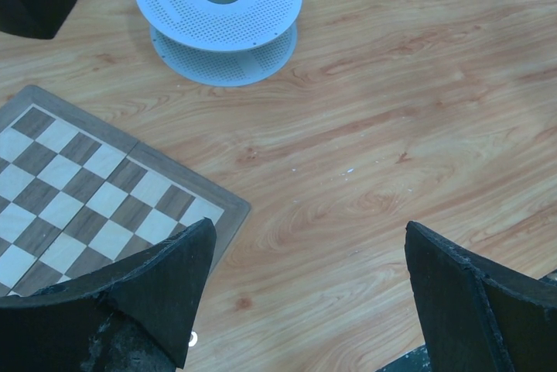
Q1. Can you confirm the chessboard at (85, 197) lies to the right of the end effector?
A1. nope

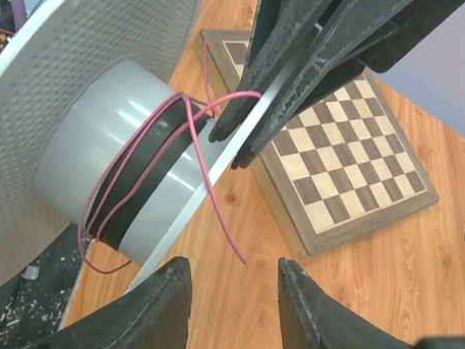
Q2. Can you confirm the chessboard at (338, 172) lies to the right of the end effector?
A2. yep

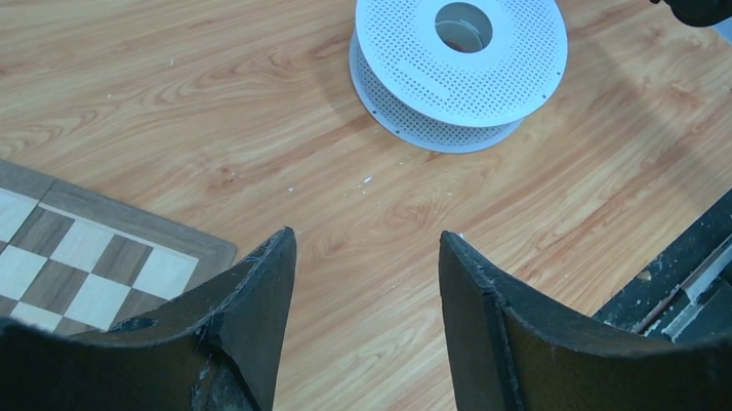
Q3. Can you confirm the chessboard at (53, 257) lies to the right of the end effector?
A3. nope

